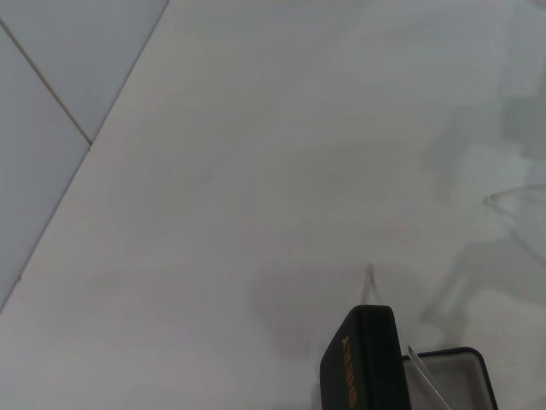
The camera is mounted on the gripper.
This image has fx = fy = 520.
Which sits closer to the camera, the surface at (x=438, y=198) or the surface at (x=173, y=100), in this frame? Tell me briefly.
The surface at (x=438, y=198) is closer to the camera.
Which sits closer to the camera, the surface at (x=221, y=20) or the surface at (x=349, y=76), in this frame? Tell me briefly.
The surface at (x=349, y=76) is closer to the camera.
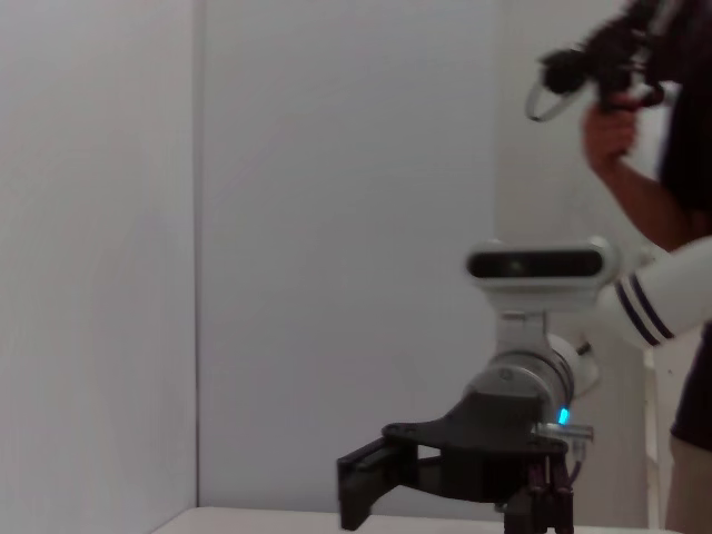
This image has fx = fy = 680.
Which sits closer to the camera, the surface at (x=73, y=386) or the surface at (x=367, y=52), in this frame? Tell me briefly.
The surface at (x=73, y=386) is closer to the camera.
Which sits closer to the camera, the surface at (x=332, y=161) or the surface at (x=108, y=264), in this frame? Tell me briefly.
The surface at (x=108, y=264) is closer to the camera.
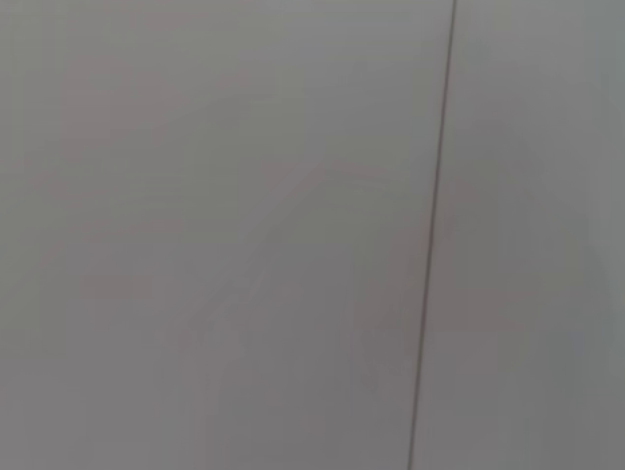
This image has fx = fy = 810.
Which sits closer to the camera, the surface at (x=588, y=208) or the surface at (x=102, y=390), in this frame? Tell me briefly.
The surface at (x=102, y=390) is closer to the camera.
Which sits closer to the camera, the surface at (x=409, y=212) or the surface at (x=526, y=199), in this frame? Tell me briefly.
The surface at (x=409, y=212) is closer to the camera.
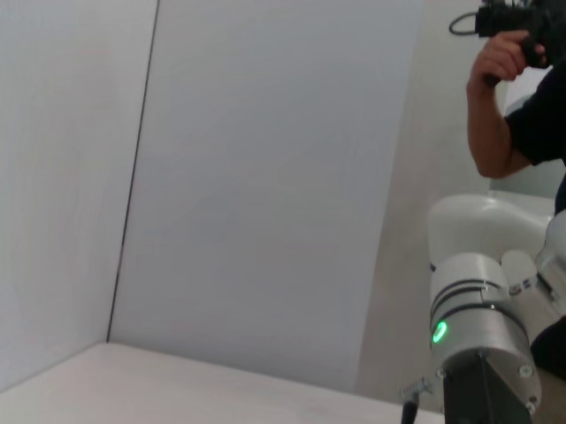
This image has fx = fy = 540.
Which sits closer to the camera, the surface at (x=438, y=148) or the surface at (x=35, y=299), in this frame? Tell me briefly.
The surface at (x=35, y=299) is closer to the camera.
